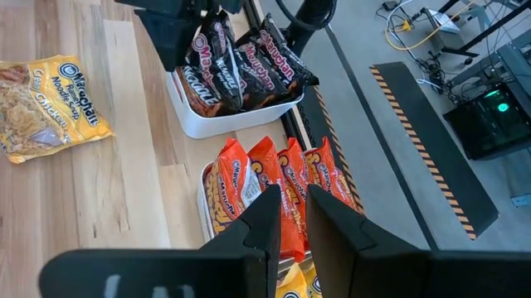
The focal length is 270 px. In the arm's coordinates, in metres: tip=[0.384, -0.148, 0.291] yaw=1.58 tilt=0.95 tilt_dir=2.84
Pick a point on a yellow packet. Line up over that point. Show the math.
Yellow packet: at (52, 120)
Spot straight below the gripper: (187, 270)
Gap right in the image ≈ -0.192 m
Gap up in the image ≈ 0.153 m
Image right, in the arm's axes = (cos(yaw), sin(yaw)) = (cos(1.58), sin(1.58)) = (-0.009, 1.000)
Image up, in the arm's axes = (-sin(yaw), cos(yaw)) = (-1.000, -0.009)
Move = gap right × image right + gap up × image up = -0.192 × (-0.009, 1.000) + 0.153 × (-1.000, -0.009) = (-0.151, -0.193) m
New position = tip + move = (0.384, -0.148) + (-0.151, -0.193) = (0.233, -0.341) m
Length of the move = √((-0.151)² + (-0.193)²) = 0.245 m
Already lined up (within 0.02 m)? 0.245 ≥ 0.02, so no
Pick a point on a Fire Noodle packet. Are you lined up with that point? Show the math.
Fire Noodle packet: at (233, 190)
Spot straight below the gripper: (187, 270)
Gap right in the image ≈ 0.015 m
Gap up in the image ≈ 0.060 m
Image right, in the arm's axes = (cos(yaw), sin(yaw)) = (cos(1.58), sin(1.58)) = (-0.009, 1.000)
Image up, in the arm's axes = (-sin(yaw), cos(yaw)) = (-1.000, -0.009)
Move = gap right × image right + gap up × image up = 0.015 × (-0.009, 1.000) + 0.060 × (-1.000, -0.009) = (-0.060, 0.014) m
New position = tip + move = (0.384, -0.148) + (-0.060, 0.014) = (0.324, -0.134) m
Length of the move = √((-0.060)² + 0.014²) = 0.062 m
Lined up (within 0.02 m)? 0.062 ≥ 0.02, so no
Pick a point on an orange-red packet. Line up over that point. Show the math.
Orange-red packet: at (328, 177)
Spot straight below the gripper: (187, 270)
Gap right in the image ≈ 0.156 m
Gap up in the image ≈ 0.114 m
Image right, in the arm's axes = (cos(yaw), sin(yaw)) = (cos(1.58), sin(1.58)) = (-0.009, 1.000)
Image up, in the arm's axes = (-sin(yaw), cos(yaw)) = (-1.000, -0.009)
Move = gap right × image right + gap up × image up = 0.156 × (-0.009, 1.000) + 0.114 × (-1.000, -0.009) = (-0.115, 0.155) m
New position = tip + move = (0.384, -0.148) + (-0.115, 0.155) = (0.269, 0.007) m
Length of the move = √((-0.115)² + 0.155²) = 0.193 m
Already lined up (within 0.02 m)? 0.193 ≥ 0.02, so no
